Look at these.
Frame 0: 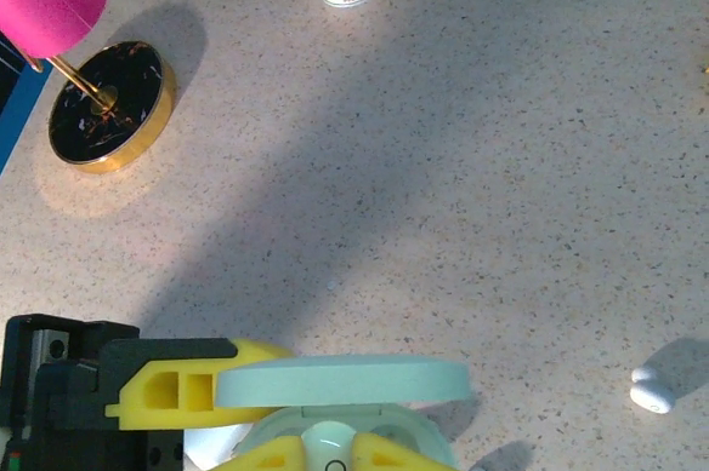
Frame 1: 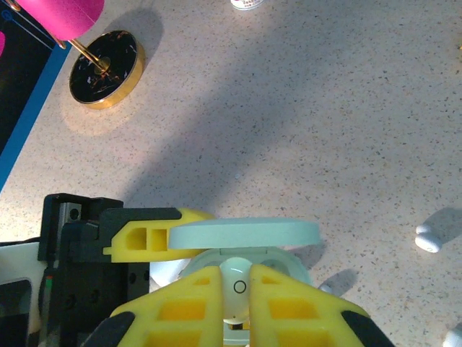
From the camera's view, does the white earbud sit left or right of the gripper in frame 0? right
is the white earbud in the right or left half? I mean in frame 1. right
